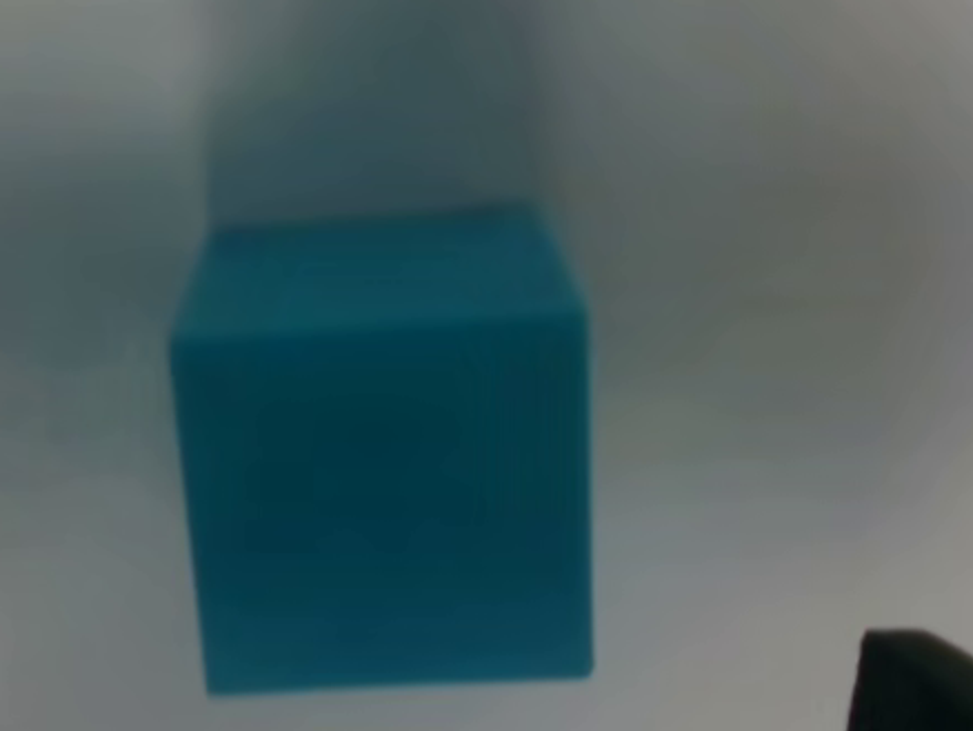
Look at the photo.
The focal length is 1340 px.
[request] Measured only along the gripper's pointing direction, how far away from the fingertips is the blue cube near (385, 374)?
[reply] Roughly 1.5 centimeters
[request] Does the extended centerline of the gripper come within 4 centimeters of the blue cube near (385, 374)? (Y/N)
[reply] Y
